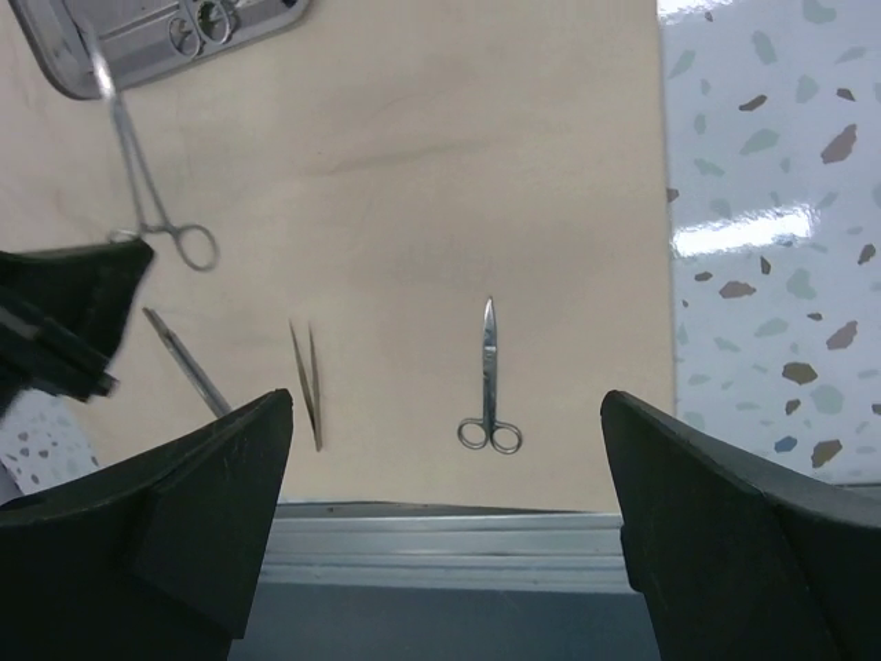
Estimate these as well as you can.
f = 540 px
> Which way is the thin silver instrument at (212, 398) from the gripper, left or right?
left
> For this image, determine the depth of the thin silver instrument at (212, 398).
about 516 millimeters
